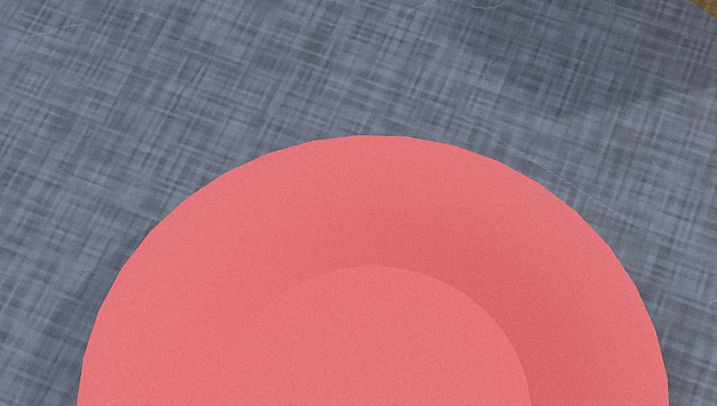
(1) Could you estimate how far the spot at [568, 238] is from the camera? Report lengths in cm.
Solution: 35.3
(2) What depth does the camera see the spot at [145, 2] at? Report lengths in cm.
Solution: 40.9
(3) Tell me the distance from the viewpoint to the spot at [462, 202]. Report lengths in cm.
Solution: 36.2
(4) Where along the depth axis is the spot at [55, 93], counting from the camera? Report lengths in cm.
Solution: 39.5
